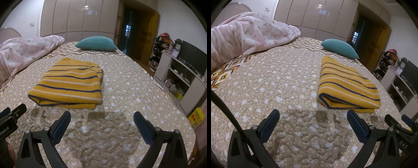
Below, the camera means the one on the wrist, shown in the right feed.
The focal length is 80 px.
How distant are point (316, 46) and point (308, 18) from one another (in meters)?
1.399

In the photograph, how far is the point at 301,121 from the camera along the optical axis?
15.0 cm

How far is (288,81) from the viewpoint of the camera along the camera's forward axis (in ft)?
0.768

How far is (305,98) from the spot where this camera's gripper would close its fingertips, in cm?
7.3

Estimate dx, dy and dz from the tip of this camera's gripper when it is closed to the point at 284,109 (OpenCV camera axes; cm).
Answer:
(-6.2, 1.5, 3.3)

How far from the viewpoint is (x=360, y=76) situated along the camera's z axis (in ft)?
0.804

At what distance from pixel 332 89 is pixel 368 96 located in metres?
0.133

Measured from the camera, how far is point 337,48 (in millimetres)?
697

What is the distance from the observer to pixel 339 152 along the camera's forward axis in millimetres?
107

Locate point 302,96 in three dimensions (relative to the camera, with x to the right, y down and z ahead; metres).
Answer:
(-0.029, 0.024, 0.205)

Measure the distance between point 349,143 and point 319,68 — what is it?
30.2 cm

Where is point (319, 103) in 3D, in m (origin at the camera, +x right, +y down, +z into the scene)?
(0.017, 0.042, 0.198)

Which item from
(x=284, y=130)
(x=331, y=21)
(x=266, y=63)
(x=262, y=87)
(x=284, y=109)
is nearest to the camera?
(x=284, y=130)

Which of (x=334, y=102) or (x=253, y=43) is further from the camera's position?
(x=253, y=43)

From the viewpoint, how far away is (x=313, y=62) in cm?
39.3

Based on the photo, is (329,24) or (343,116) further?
(329,24)

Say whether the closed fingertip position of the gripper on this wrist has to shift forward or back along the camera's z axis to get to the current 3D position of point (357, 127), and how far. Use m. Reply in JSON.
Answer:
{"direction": "back", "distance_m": 0.056}

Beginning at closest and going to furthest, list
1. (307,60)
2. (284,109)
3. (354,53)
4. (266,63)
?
(284,109)
(266,63)
(307,60)
(354,53)

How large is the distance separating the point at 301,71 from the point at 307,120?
19.0 centimetres

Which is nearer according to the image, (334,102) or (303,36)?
(334,102)

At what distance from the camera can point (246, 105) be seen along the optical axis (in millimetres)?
131

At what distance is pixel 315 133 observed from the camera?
13.4cm

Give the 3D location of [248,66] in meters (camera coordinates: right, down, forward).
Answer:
(-0.267, -0.085, 0.240)

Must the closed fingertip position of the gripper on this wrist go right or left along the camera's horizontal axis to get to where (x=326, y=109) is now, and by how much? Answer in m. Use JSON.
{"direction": "right", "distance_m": 0.033}

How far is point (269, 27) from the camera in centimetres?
37.2

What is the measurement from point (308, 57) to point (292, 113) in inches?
14.05

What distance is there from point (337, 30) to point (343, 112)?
217.6cm
